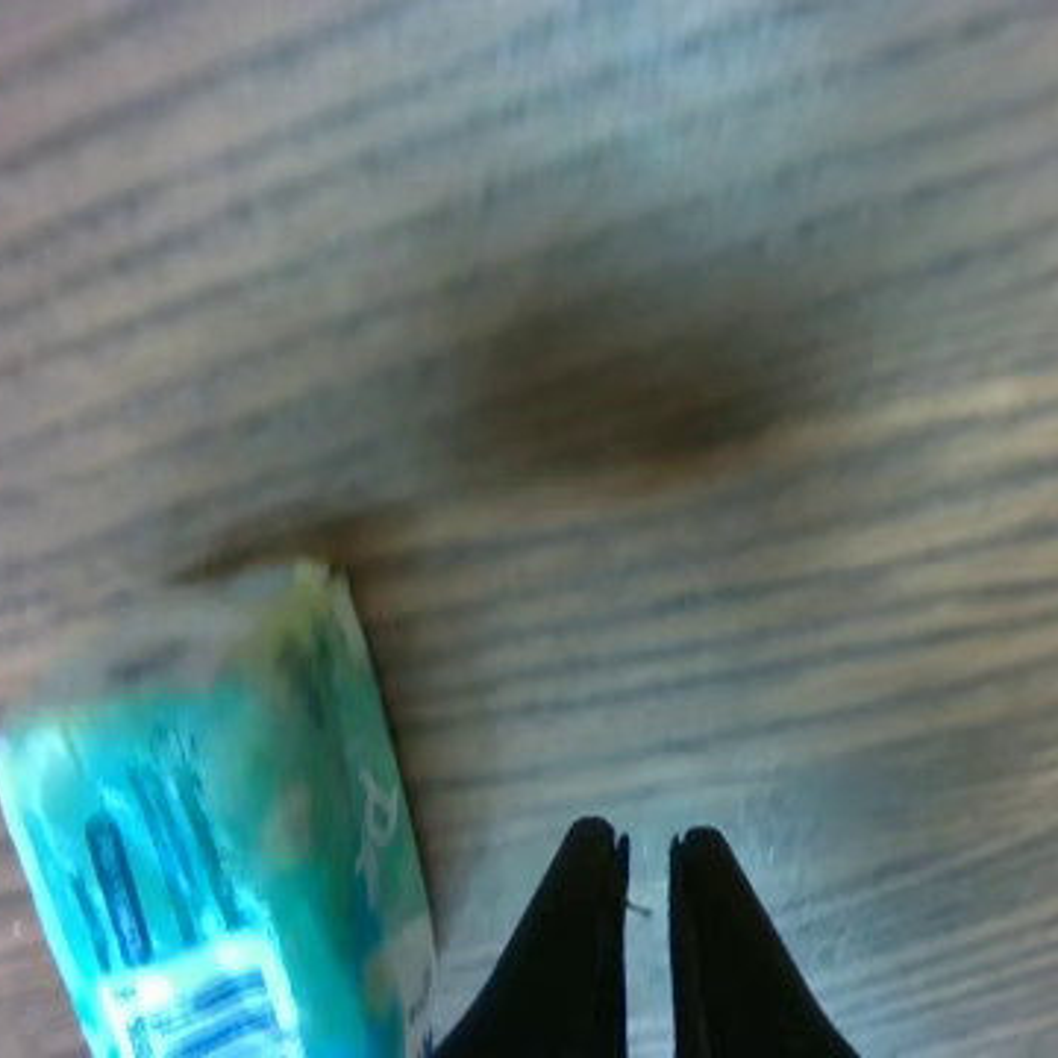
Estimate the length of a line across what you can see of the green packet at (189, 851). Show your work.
Real size ≈ 4.8 cm
Endpoints: (34, 893), (401, 796)
Size in the image = √((401 - 34)² + (893 - 796)²) = 380 px
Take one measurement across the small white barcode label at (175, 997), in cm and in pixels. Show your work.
Real size ≈ 1.9 cm
Endpoints: (104, 997), (289, 997)
Size in the image = 289 - 104 = 185 px
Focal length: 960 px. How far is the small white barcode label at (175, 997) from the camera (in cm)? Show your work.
Distance from the camera = focal length × real size / size in the image = 960 × 1.9 / 185 = 9.9 cm
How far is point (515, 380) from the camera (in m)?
0.131
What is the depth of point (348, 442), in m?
0.132
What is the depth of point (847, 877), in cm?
15.2
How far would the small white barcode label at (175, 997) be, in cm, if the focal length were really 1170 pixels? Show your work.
Distance from the camera = focal length × real size / size in the image = 1170 × 1.9 / 185 = 12.0 cm
